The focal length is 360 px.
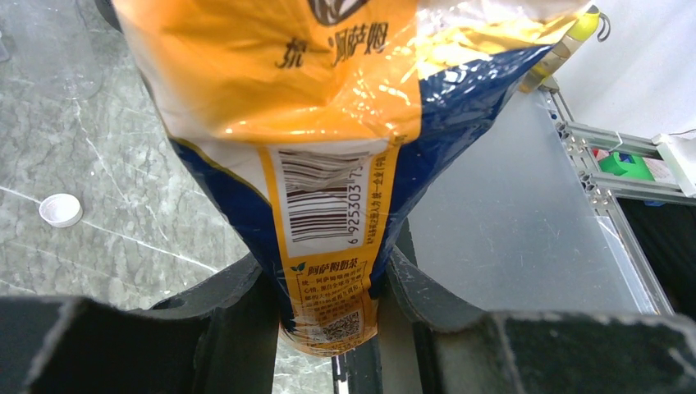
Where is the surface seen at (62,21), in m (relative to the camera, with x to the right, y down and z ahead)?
(-0.365, -0.228, 0.450)

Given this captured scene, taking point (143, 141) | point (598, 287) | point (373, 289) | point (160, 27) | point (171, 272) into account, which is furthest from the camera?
point (598, 287)

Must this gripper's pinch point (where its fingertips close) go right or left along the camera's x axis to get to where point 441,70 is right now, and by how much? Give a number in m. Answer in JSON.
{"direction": "right", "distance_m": 0.022}

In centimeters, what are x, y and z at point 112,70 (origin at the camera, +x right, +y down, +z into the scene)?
(-29.6, -16.2, 44.1)

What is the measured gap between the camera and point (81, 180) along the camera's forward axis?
0.37 meters

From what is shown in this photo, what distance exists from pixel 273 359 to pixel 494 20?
0.11 meters

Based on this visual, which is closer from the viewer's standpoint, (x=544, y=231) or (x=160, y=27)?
(x=160, y=27)

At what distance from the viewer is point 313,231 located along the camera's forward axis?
0.250 feet

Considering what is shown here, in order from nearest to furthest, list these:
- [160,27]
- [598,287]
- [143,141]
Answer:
[160,27], [143,141], [598,287]

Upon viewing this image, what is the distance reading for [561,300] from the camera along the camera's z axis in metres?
0.51

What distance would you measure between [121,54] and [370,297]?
1.674 ft

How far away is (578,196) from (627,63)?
0.98m

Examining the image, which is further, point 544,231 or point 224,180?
point 544,231

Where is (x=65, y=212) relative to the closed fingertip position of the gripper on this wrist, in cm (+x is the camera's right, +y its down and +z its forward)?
(-26.6, -0.5, 18.9)

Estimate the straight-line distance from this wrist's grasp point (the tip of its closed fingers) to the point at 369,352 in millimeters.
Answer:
276

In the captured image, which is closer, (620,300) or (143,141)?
(143,141)

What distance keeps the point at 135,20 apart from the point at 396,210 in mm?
56

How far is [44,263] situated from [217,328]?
0.36 meters

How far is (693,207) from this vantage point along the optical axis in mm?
786

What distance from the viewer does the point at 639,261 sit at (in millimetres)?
612

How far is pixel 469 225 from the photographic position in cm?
51.3

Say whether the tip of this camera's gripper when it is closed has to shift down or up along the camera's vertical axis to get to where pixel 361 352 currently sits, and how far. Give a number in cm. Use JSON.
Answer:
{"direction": "down", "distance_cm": 14.6}

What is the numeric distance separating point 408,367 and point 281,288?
4.0 cm

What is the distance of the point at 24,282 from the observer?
1.017ft

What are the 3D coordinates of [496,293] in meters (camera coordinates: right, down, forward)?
(0.199, 0.126, 0.471)

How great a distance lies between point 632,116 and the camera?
1388mm

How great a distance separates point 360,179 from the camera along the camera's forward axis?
6.7 centimetres
